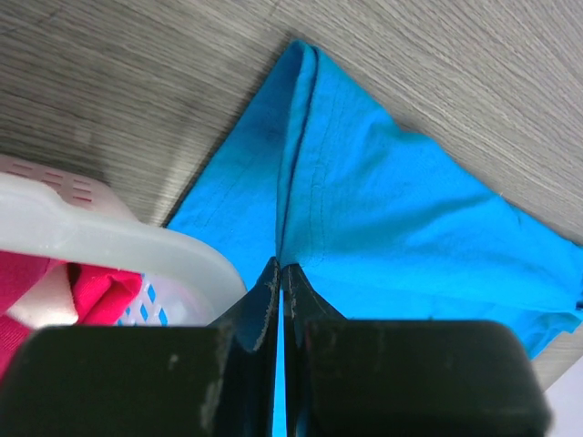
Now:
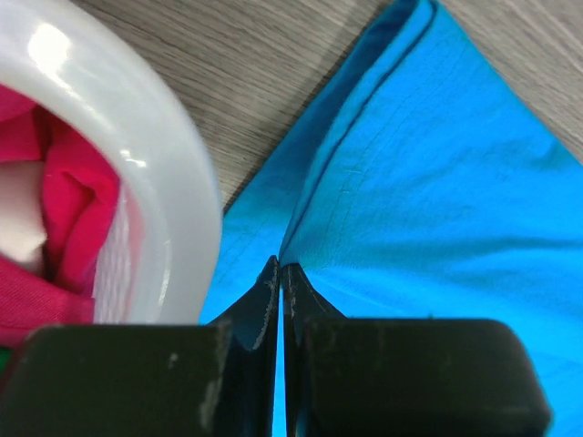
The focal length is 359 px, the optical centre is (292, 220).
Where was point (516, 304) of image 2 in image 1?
[407, 290]
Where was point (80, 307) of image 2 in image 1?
hidden
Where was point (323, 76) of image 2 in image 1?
[222, 132]
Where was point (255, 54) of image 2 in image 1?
[161, 120]
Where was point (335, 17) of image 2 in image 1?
[226, 87]
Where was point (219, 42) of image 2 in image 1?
[128, 113]
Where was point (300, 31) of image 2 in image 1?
[198, 100]
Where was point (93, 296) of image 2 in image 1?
hidden
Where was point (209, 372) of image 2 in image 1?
on the gripper
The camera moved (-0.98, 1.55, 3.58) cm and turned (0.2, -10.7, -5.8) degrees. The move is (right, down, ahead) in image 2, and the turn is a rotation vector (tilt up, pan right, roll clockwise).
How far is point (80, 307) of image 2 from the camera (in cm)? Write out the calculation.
In image 1: hidden, so can't triangulate
Depth ≈ 16.6 cm
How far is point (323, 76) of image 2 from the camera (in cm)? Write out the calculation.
In image 1: (222, 132)
Lens distortion: small
Corrected for the turn = (222, 132) rotated by (-0.2, 10.7, 5.8) degrees = (299, 132)
Parallax in y = 132 - 76 = 56 px
Pixels from centre = 132 - 220 = -88 px
Depth = (focal length × move down - pixels from centre × move ahead) / parallax = (359 × 1.55 - (-88) × 3.58) / 56 = (556.45 - (-315.04)) / 56 = 871.49 / 56 = 15.6 cm
